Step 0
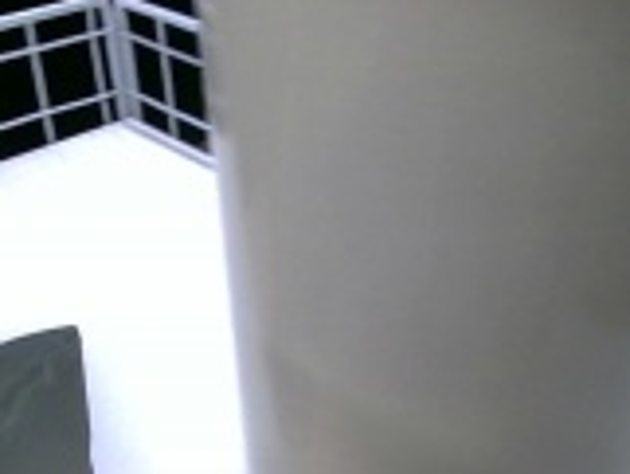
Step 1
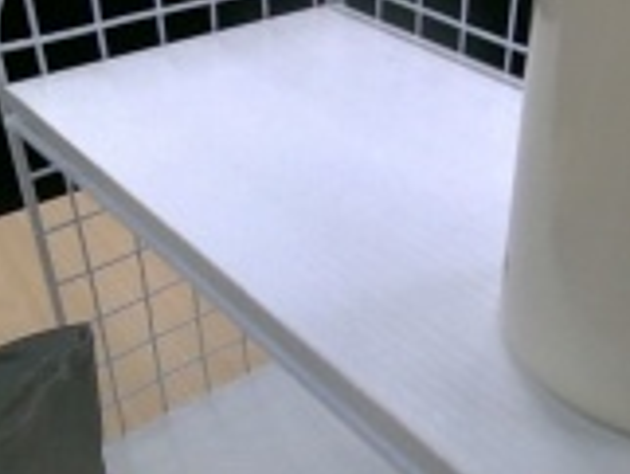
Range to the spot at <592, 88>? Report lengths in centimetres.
About 14.1 centimeters.

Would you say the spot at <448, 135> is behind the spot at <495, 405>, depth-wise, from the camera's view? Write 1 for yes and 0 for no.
1

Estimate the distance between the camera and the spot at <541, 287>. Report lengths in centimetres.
About 16.7 centimeters.

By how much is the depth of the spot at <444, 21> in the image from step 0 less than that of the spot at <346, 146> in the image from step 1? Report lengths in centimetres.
19.0 centimeters.

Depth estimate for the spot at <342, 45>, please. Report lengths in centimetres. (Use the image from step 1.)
About 35.1 centimeters.

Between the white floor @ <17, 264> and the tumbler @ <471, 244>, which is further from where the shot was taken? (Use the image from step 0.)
The white floor.

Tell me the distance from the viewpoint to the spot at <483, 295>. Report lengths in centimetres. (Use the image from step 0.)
About 9.9 centimeters.

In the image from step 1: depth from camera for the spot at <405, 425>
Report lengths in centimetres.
About 16.9 centimeters.

